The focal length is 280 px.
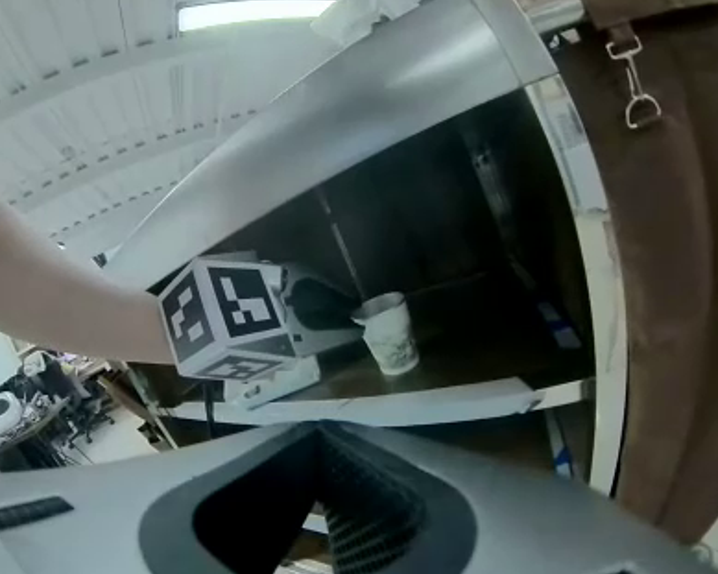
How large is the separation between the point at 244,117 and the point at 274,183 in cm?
309.1

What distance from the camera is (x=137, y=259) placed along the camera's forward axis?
0.302 m

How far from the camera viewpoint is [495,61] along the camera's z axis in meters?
0.130

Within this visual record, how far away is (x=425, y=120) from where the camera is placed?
15.8 cm

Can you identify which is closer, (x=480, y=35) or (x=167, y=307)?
(x=480, y=35)

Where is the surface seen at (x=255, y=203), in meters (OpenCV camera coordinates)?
(-0.087, -0.071, 0.220)

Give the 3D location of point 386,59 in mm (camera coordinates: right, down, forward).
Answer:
(21, -142, 145)

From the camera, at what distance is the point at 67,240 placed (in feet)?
6.845

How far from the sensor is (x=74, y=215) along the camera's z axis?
2.041 m

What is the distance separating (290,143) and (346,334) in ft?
0.634

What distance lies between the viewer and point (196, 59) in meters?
1.499

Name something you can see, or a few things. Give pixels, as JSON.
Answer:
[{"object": "dark shelf", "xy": [436, 405]}]

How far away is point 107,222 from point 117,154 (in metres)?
0.970

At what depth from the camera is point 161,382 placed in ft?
1.619

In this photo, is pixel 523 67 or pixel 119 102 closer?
pixel 523 67

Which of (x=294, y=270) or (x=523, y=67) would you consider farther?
(x=294, y=270)

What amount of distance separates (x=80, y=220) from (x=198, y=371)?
3679 millimetres

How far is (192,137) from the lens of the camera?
232.2 cm
